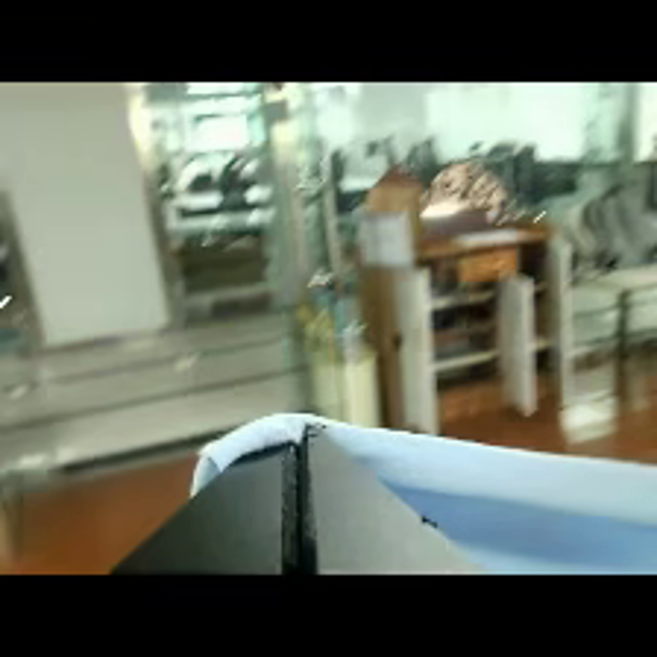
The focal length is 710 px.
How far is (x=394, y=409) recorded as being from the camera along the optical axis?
276.2 centimetres

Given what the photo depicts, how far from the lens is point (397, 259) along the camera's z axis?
2627 mm

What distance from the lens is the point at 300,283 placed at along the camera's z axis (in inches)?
115.05

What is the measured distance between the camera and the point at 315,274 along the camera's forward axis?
291.8cm

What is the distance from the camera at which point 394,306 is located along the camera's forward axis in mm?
2680

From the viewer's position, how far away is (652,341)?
316.9cm
